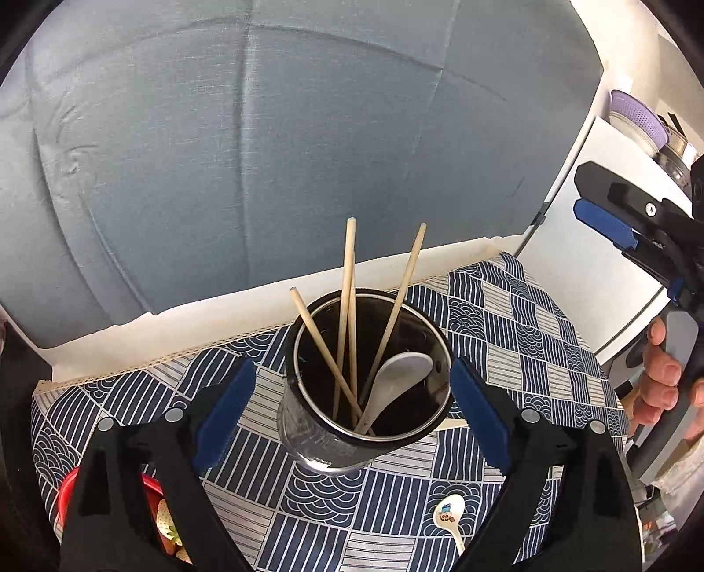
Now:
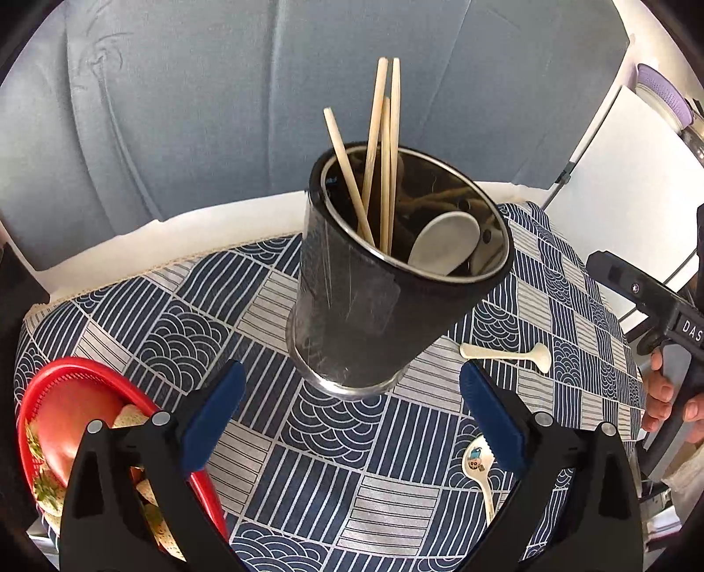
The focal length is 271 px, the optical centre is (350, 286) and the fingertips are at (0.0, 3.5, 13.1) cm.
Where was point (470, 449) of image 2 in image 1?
[441, 506]
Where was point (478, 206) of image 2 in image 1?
[430, 341]
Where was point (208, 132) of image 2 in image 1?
[187, 236]
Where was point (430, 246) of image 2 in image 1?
[391, 373]
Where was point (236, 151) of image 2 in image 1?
[216, 252]
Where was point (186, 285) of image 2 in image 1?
[185, 381]
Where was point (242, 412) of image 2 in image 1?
[248, 490]
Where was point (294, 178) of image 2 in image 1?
[274, 272]
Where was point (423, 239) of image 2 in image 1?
[385, 370]
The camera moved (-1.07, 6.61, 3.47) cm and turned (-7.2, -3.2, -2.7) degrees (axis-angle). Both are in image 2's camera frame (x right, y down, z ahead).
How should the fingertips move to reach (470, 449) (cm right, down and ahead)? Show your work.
In image 1: (441, 506)
Lens distortion: large, but it mostly cancels out here
Without the rotation = (441, 506) rotated by (7.2, 3.2, 2.7) degrees = (440, 462)
Parallax in x = 440 - 470 = -30 px
Pixels from centre = 440 - 350 = 90 px
Depth = (focal length × move right - pixels from centre × move ahead) / parallax = (271 × (-1.07) - 90 × 3.47) / (-30) = (-289.97 - 312.3) / (-30) = -602.27 / (-30) = 20.1 cm
Right of the camera ≈ 11.2 cm
Down from the camera ≈ 15.2 cm
Offset = (right, down, depth) - fingertips = (11.2, 15.2, 20.1) - (0.0, 3.5, 13.1) = (11.2, 11.7, 7.0) cm
Would the fingertips close on that exact spot? no
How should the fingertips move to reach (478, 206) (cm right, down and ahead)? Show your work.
In image 1: (430, 341)
Lens distortion: too large to triangulate
Depth ≈ 14.2 cm
Right of the camera ≈ 7.5 cm
Down from the camera ≈ -4.7 cm
Offset = (right, down, depth) - fingertips = (7.5, -4.7, 14.2) - (0.0, 3.5, 13.1) = (7.5, -8.2, 1.1) cm
Would the fingertips close on that exact spot? no
